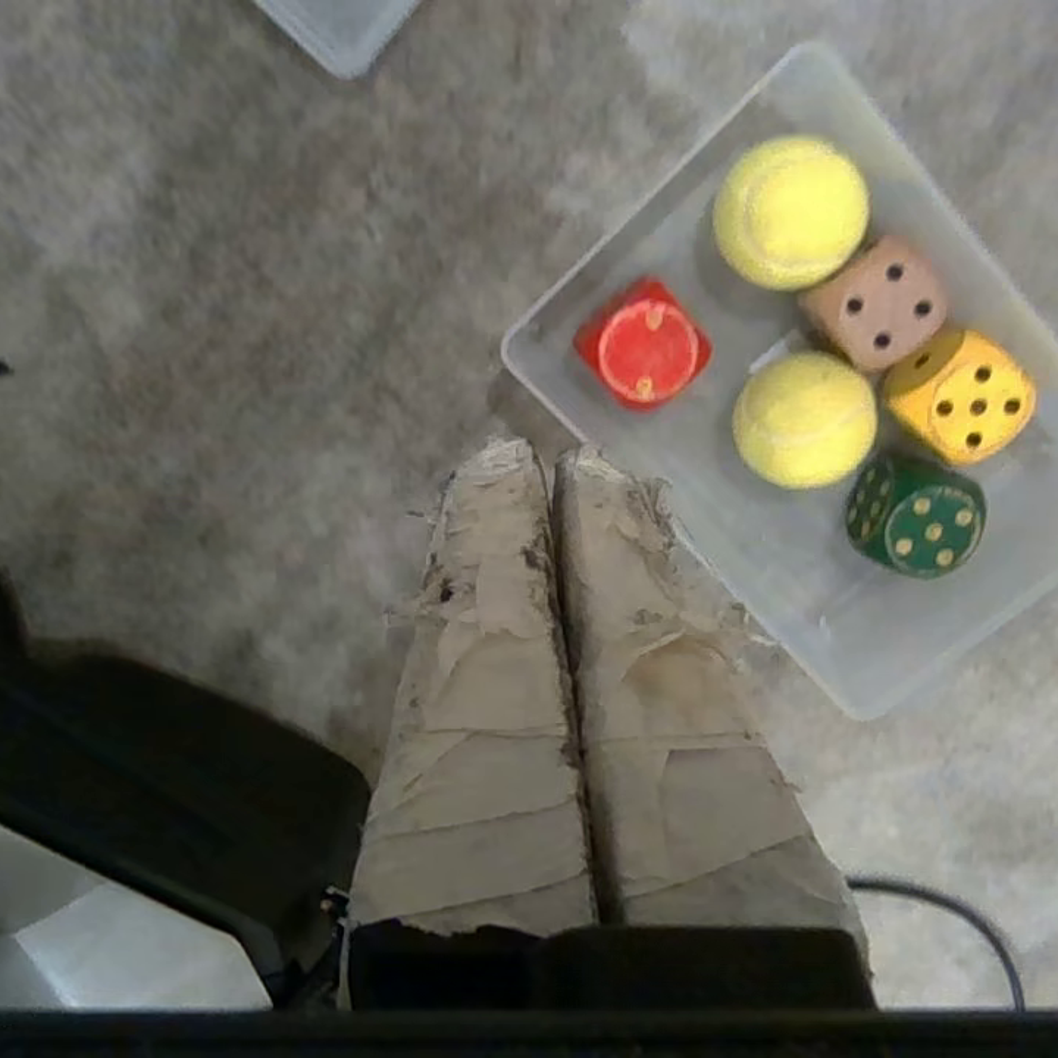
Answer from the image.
Hey, how wide's the yellow die at (958, 394)? Give it in m. 0.052 metres
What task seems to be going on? picking or sorting objects with a gripper
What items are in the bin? four dice and two tennis balls
Is the beige die at (875, 301) more than 0.08 metres in width? (Y/N) N
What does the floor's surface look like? mottled grey
